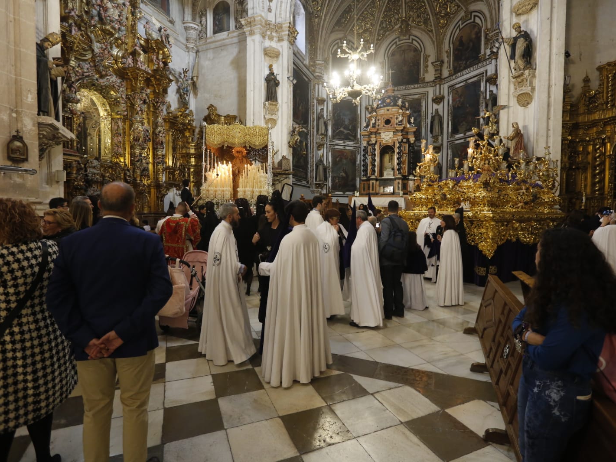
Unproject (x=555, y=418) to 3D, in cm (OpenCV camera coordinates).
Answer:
(118, 89, 168)

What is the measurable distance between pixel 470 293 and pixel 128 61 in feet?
38.4

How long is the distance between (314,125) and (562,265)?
19.3m

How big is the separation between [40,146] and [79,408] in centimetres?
549

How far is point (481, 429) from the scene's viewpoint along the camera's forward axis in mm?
2715

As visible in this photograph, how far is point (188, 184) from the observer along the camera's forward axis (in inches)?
481

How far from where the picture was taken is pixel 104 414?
1960mm

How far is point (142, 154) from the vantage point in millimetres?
11501

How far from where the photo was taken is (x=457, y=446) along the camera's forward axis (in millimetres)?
2523

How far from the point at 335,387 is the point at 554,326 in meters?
2.21

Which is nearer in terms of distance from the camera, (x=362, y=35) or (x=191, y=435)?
(x=191, y=435)

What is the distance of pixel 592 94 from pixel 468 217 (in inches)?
361

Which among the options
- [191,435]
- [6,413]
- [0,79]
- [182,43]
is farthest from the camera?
[182,43]

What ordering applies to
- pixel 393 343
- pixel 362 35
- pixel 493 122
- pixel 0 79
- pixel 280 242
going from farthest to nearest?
pixel 362 35
pixel 493 122
pixel 0 79
pixel 393 343
pixel 280 242

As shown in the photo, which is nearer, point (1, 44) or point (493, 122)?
point (1, 44)

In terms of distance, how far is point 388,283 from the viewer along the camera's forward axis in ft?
18.1

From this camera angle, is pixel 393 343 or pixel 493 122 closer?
pixel 393 343

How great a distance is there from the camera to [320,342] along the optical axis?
3.48m

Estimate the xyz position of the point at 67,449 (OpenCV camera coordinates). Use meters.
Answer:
(-1.69, 1.53, 2.43)

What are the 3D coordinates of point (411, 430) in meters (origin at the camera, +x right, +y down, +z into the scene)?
(0.79, 1.54, 2.70)

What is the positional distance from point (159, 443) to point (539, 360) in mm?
2478

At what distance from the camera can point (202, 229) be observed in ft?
22.9

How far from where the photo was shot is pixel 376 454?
2435mm
